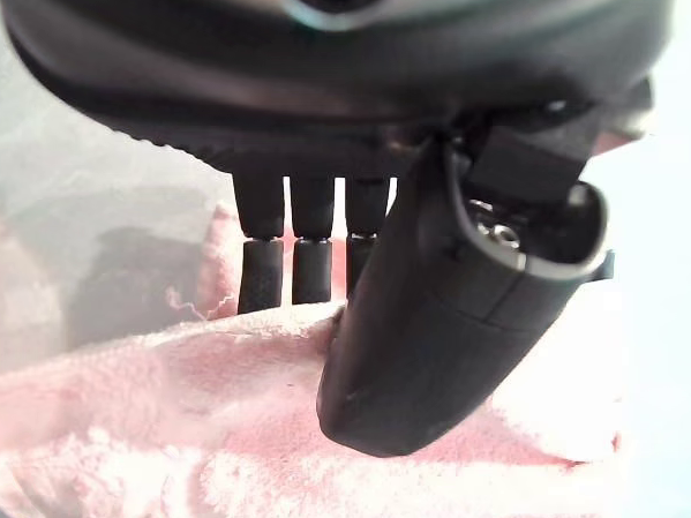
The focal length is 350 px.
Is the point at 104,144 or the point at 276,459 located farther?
the point at 104,144

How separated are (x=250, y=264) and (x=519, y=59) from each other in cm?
10.6

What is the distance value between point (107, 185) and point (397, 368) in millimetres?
257

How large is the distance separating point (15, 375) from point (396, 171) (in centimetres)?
18.3

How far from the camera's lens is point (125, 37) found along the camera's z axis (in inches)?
1.79

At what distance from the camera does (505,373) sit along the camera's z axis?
0.214 feet

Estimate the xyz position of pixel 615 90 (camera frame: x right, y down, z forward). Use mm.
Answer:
(38, -24, 49)

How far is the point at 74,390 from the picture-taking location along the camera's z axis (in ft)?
0.466

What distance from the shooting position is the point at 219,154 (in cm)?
6.9

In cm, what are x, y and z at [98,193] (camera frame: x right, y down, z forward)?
(-17.0, -4.5, 24.1)

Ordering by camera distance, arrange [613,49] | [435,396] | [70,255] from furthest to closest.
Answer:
1. [70,255]
2. [435,396]
3. [613,49]

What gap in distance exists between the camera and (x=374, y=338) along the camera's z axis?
0.070 metres

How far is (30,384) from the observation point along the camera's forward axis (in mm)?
145

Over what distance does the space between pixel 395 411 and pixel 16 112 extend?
0.339m

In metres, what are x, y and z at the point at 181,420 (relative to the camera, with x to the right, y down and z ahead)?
(-0.063, 0.062, 0.133)

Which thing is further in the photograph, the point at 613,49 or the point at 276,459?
the point at 276,459

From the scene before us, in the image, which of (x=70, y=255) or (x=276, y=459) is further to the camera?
(x=70, y=255)

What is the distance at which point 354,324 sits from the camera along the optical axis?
7.6 centimetres

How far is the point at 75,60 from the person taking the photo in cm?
5.1

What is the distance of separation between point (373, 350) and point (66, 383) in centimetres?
14.4

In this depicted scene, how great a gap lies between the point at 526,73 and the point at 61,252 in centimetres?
28.4

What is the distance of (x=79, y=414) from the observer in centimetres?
14.3

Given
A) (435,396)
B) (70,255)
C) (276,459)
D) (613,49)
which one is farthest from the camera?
(70,255)
